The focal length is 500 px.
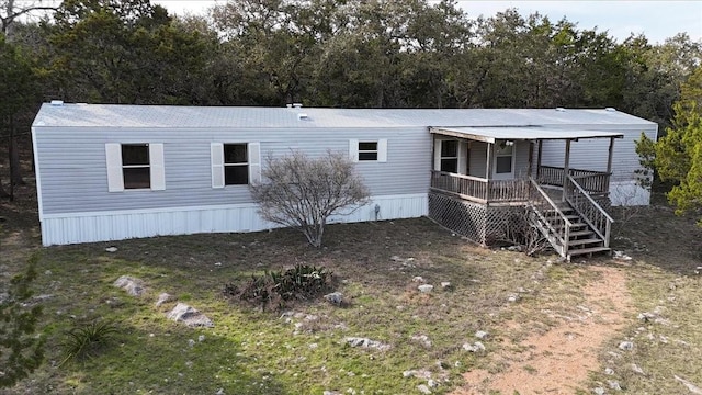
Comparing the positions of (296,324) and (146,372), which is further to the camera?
(296,324)

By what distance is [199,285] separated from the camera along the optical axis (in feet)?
31.3

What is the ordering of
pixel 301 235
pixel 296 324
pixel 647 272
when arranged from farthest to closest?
pixel 301 235, pixel 647 272, pixel 296 324

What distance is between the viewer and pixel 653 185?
22.5 m

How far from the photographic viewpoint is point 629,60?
91.6 ft

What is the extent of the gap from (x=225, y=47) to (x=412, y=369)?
2006 cm

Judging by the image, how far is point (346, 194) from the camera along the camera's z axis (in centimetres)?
1228

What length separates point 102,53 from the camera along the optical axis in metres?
18.0

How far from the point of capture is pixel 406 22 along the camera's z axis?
23094 millimetres

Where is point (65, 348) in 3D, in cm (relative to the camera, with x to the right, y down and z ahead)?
(-386, 204, 683)

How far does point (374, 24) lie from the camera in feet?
75.3

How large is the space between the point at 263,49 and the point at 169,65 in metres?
4.61

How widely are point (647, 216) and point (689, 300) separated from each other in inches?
328

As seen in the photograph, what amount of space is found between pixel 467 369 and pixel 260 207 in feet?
24.6

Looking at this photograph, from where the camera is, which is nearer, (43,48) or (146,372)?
(146,372)

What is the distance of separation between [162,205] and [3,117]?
7353 millimetres

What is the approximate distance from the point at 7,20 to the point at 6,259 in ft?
52.8

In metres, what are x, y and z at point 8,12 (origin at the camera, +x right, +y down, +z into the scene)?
(-15.10, -8.14, 22.23)

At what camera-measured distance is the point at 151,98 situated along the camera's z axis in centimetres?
2016

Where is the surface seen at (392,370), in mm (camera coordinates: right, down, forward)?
(538, 2258, 6598)

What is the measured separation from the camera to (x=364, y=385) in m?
6.22

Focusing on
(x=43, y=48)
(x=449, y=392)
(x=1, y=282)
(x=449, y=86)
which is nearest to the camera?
(x=449, y=392)
